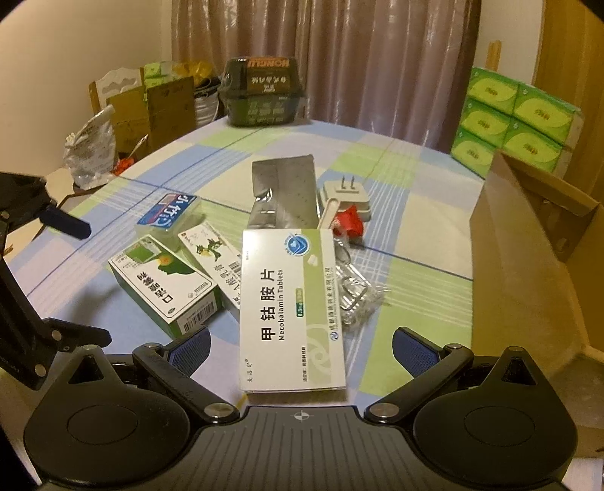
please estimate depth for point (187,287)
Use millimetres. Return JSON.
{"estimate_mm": 220}
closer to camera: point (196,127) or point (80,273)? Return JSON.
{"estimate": "point (80,273)"}
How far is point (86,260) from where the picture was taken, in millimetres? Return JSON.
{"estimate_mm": 273}
